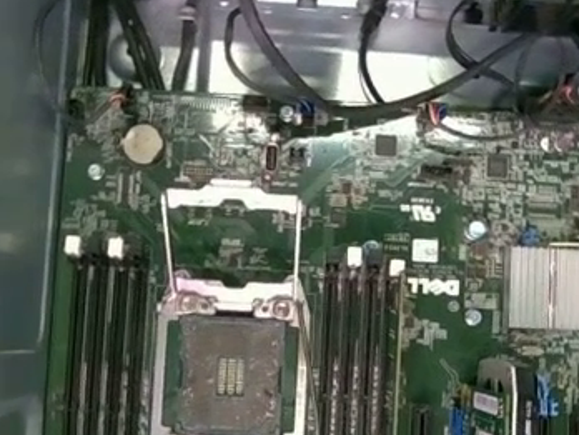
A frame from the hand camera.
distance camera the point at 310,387 Around 32.1 centimeters.
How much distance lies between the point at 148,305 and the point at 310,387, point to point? Around 9.0 centimeters.
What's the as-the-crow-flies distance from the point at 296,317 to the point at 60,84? Around 16.6 centimeters.
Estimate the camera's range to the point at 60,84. Around 34.2 centimeters.
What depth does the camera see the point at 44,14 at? Around 31.6 centimeters.
